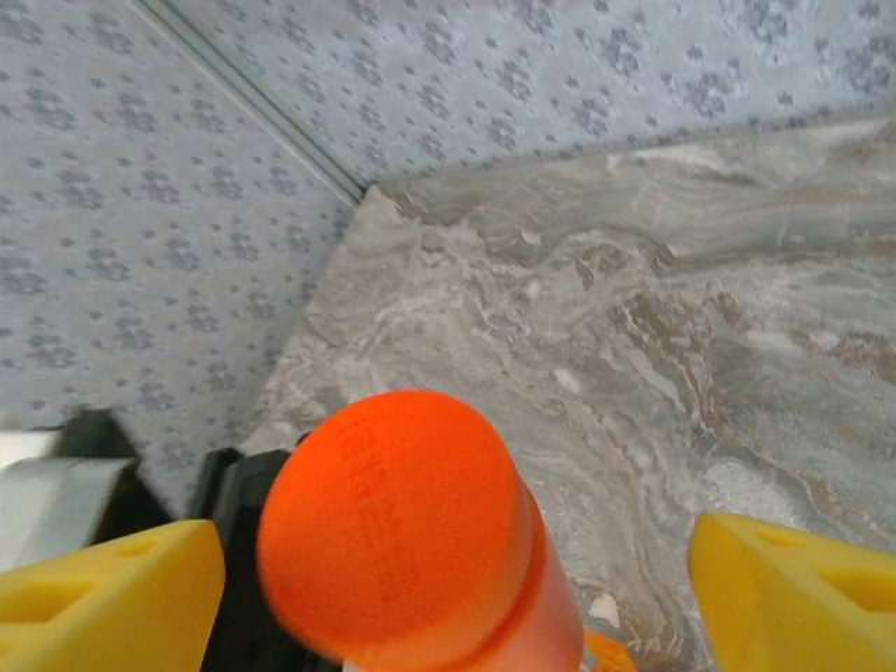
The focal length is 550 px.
What's the distance to the orange cap seen at x=392, y=518 from the camera position? No need to be exact.
=> Somewhere near 4 in.
Tell me if the tool tip is pointed at the orange cap seen at x=392, y=518 with no more than 0.98 in of miss.
=> yes
